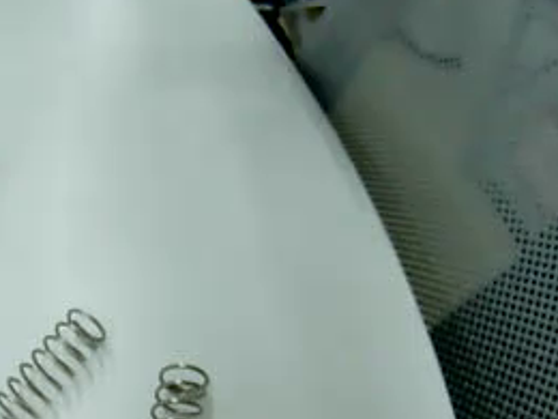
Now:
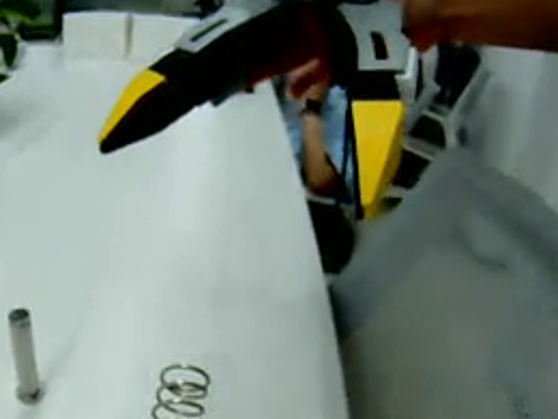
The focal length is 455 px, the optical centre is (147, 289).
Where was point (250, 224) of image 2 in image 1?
[183, 19]
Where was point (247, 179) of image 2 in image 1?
out of view
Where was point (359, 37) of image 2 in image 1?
moved
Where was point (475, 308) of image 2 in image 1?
[482, 51]
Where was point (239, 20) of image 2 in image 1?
moved
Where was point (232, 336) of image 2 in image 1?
[195, 126]
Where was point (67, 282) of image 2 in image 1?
out of view
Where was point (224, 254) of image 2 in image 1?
[161, 49]
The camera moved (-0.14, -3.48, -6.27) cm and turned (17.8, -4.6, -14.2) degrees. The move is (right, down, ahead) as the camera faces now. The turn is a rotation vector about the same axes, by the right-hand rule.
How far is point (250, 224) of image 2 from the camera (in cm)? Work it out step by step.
In image 1: (183, 19)
Lens distortion: too large to triangulate
Depth ≈ 45.5 cm
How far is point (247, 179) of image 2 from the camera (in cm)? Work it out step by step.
In image 1: out of view, so can't triangulate
Depth ≈ 55.4 cm
